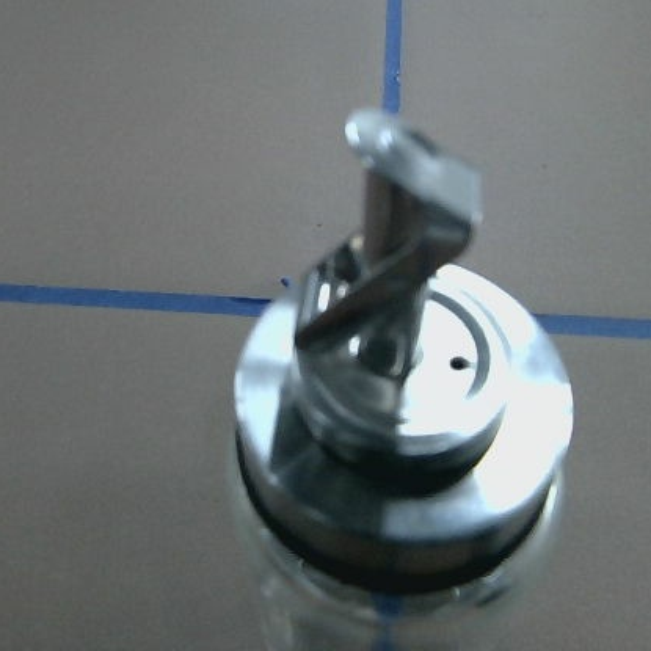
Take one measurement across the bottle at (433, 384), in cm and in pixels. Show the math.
Physical size ≈ 5.8 cm
Edge pixels: (235, 376), (569, 391)
Size in the image = √((569 − 235)² + (391 − 376)²) = 334 px
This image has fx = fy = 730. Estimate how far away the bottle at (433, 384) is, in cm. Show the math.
Distance from the camera = focal length × physical size ÷ size in the image = 730 × 5.8 ÷ 334 = 12.7 cm
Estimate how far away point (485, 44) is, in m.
0.45
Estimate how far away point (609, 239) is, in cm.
34.5
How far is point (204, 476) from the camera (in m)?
0.28
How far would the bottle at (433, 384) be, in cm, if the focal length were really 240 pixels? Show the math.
Distance from the camera = focal length × physical size ÷ size in the image = 240 × 5.8 ÷ 334 = 4.2 cm
